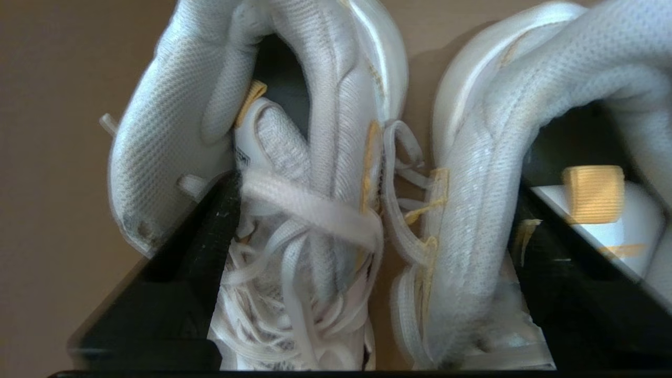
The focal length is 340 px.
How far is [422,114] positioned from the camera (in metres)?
0.185

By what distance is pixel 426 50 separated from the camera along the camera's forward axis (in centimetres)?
18.5
